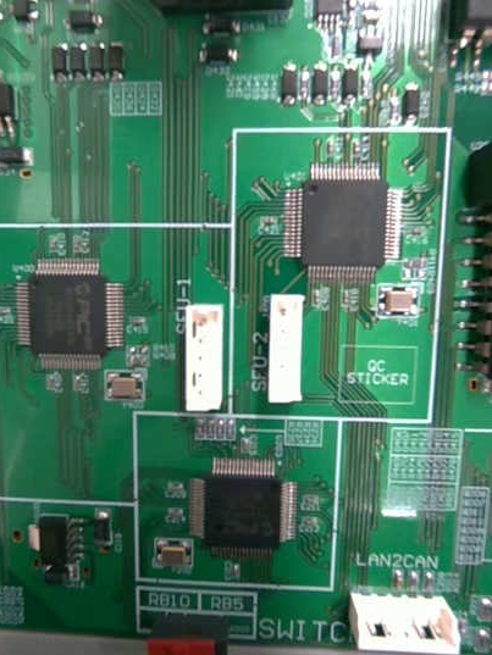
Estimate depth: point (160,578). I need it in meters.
0.062 m
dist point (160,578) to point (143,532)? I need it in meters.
0.007 m
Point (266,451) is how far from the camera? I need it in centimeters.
6.0 cm
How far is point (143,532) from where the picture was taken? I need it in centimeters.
6.1 cm
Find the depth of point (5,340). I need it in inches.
2.3 in
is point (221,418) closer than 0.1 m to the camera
yep
